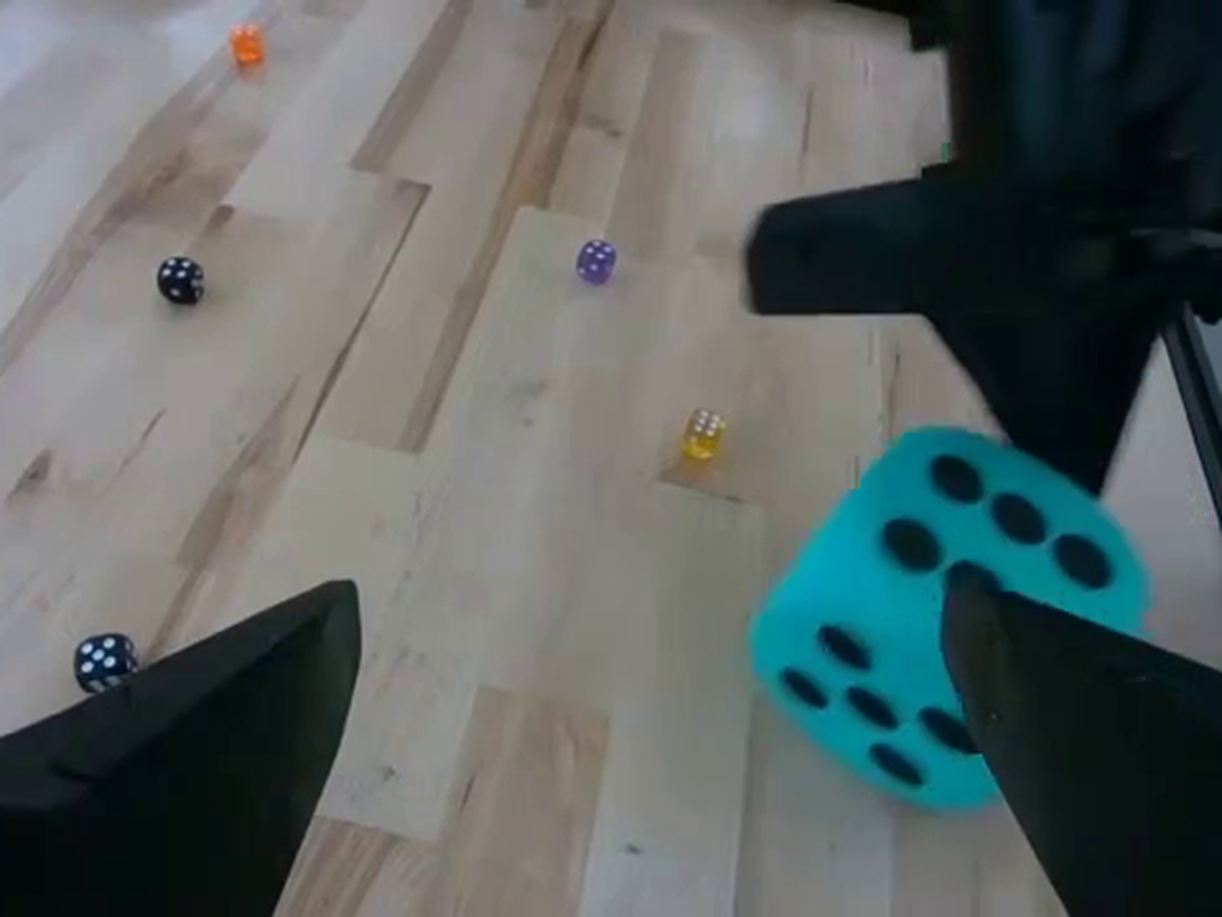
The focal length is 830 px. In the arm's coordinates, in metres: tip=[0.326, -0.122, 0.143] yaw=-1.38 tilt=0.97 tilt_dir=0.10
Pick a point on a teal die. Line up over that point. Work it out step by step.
Teal die: at (958, 510)
Going straight down, the gripper lands at: (551, 842)
Gap right in the picture ≈ 0.101 m
Gap up in the picture ≈ 0.069 m
Picture right, in the arm's axes = (cos(yaw), sin(yaw)) = (cos(-1.38), sin(-1.38)) = (0.190, -0.982)
Picture up, in the arm's axes = (-sin(yaw), cos(yaw)) = (0.982, 0.190)
Move = gap right * picture right + gap up * picture up = 0.101 * (0.190, -0.982) + 0.069 * (0.982, 0.190) = (0.087, -0.086) m
Target = tip + move = (0.326, -0.122) + (0.087, -0.086) = (0.413, -0.208) m
Distance to move = sqrt(0.087^2 + (-0.086)^2) = 0.122 m
Lined up before the move (within 0.02 m)? 0.122 >= 0.02, so no
